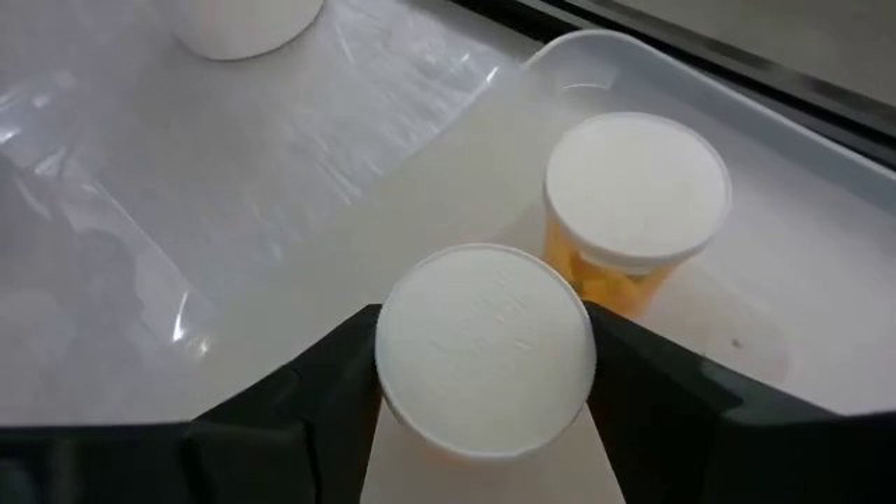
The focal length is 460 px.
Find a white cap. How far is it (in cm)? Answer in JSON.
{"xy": [636, 181], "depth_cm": 11.4}
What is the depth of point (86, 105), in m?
0.276
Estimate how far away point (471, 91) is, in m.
0.235
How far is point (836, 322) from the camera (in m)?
0.159
